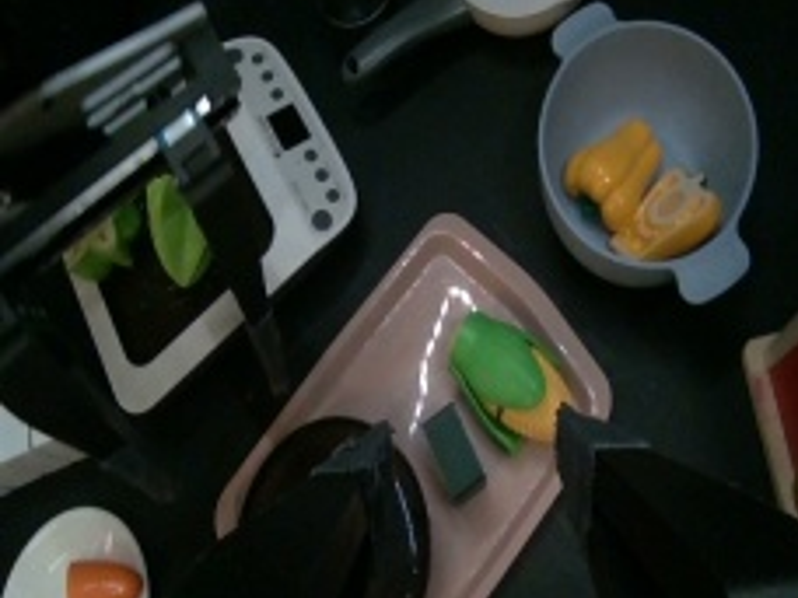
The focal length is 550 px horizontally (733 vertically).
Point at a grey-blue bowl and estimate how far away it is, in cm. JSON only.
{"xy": [614, 71], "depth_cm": 34.2}
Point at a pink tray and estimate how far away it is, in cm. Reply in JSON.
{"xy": [390, 365], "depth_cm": 36.4}
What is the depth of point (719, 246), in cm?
29.7
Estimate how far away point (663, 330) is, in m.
0.35
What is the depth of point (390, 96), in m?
0.41
